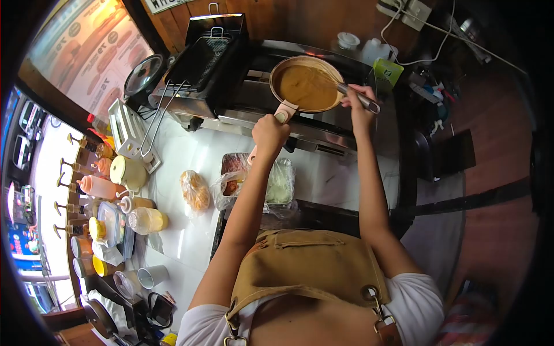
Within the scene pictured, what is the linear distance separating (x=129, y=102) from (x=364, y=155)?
0.976 meters

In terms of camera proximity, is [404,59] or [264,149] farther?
[404,59]

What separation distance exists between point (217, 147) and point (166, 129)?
0.905ft

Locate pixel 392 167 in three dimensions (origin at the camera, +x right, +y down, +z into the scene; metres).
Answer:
(0.451, -0.016, 0.555)

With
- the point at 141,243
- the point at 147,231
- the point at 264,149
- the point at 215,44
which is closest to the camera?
the point at 264,149

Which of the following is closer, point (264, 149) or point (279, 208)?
point (264, 149)

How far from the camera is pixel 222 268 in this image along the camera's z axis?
9.88 inches

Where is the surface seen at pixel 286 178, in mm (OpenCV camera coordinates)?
(41, 22, 510)

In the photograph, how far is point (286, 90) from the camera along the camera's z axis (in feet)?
1.516

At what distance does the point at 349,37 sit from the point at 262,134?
0.485 m

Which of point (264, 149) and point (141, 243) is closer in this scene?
point (264, 149)

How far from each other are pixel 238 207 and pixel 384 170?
0.530m

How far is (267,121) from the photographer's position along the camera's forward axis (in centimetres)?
37.7

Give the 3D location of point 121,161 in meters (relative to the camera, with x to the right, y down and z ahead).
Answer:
(-0.532, -0.036, 0.459)

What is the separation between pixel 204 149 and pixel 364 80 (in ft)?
2.006

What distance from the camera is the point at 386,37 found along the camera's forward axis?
0.406 meters

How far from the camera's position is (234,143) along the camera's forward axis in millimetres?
604

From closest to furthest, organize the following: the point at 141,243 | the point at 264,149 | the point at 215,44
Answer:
1. the point at 264,149
2. the point at 215,44
3. the point at 141,243

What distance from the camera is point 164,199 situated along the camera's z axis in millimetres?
562

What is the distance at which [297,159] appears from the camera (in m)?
0.584

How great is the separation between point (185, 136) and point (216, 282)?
0.560m

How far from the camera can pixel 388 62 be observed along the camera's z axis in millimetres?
429

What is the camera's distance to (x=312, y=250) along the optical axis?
0.245 m
